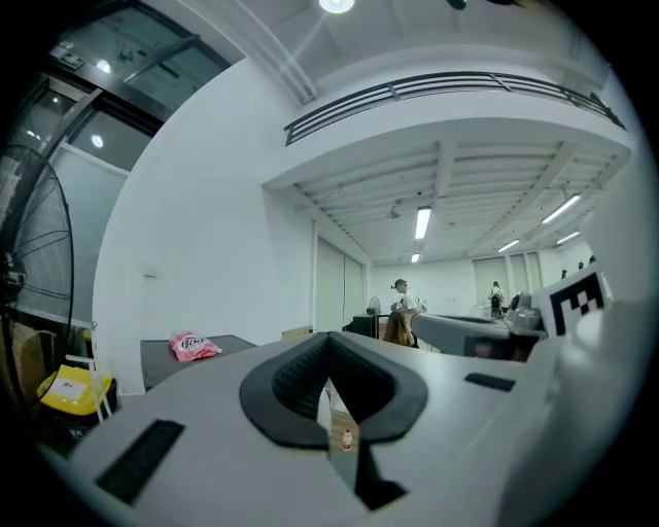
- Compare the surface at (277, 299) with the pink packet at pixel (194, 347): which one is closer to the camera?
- the pink packet at pixel (194, 347)
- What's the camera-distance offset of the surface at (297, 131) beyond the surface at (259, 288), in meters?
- about 0.34 meters
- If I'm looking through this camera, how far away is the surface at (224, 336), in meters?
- about 0.89 meters
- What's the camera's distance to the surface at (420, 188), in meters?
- about 1.95 meters
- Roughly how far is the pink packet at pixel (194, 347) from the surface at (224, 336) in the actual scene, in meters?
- about 0.37 meters
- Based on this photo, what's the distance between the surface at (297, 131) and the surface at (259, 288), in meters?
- about 2.23 meters
